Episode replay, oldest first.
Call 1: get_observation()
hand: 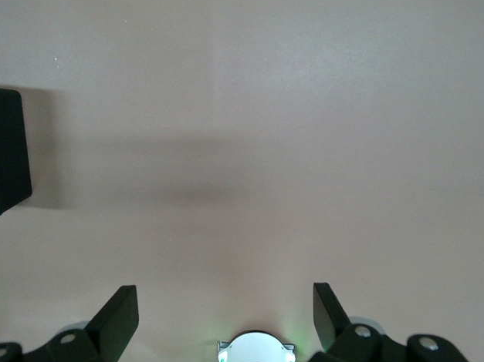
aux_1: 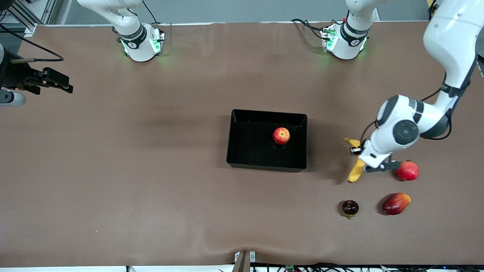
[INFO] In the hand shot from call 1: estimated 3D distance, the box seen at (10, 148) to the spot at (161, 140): 27.5 centimeters
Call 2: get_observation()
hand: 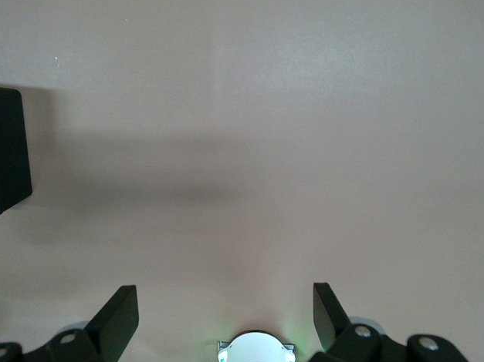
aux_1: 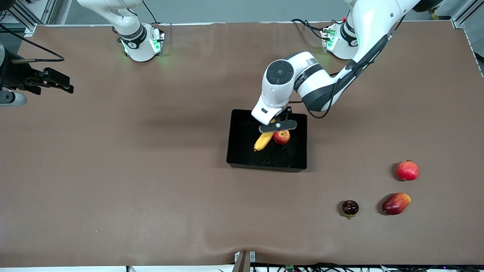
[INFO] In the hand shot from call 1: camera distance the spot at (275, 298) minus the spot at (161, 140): 9.1 centimeters
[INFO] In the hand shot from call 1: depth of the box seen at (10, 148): 56.1 centimeters
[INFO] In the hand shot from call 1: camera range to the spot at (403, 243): 63.7 centimeters
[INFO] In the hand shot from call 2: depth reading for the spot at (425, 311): 68.1 centimeters
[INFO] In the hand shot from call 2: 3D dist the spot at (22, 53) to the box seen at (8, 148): 18.5 centimeters
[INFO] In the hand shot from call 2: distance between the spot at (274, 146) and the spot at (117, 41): 35.4 centimeters
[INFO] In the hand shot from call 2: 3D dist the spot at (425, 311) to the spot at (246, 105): 62.2 centimeters
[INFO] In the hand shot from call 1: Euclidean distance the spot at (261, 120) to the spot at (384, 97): 23.5 centimeters
